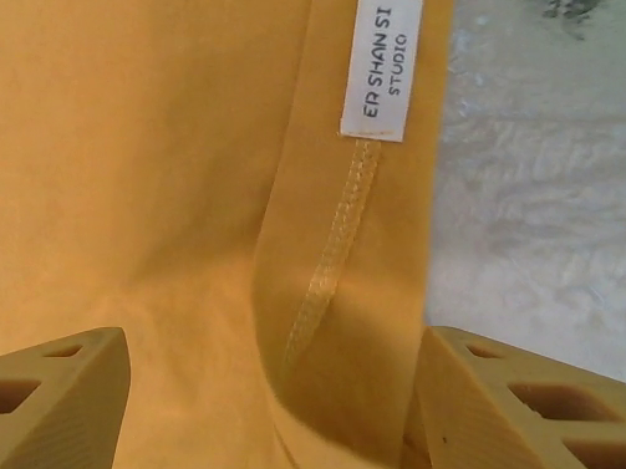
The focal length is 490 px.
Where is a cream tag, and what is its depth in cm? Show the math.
Position in the image: (382, 62)
Edge pixels: (352, 47), (416, 56)
Size in the image = √((416 - 352)² + (56 - 47)²) = 65 px
Actual size ≈ 1.7 cm
Distance from the camera = focal length × actual size / size in the image = 490 × 1.7 / 65 = 12.8 cm
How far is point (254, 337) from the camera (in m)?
0.139
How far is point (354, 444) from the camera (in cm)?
13.1
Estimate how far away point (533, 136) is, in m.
0.137
